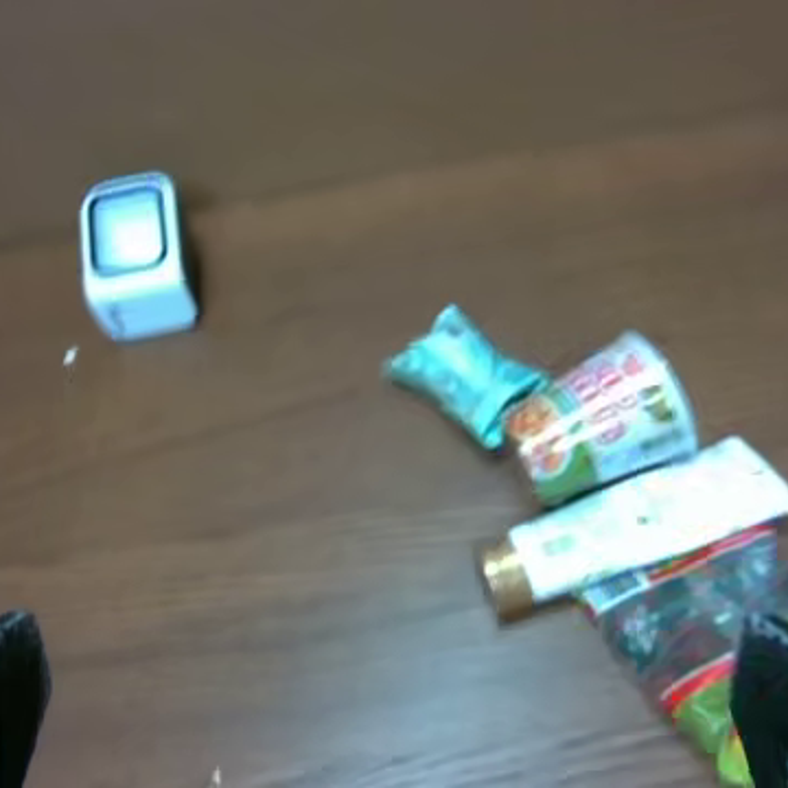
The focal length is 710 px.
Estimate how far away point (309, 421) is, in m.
0.587
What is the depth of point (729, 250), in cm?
61.0
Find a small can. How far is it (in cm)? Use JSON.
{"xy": [603, 425], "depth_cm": 46.0}
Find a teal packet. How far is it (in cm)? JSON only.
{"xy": [452, 368], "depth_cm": 54.9}
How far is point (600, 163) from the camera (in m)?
0.695
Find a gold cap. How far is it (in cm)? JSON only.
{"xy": [502, 568], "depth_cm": 46.2}
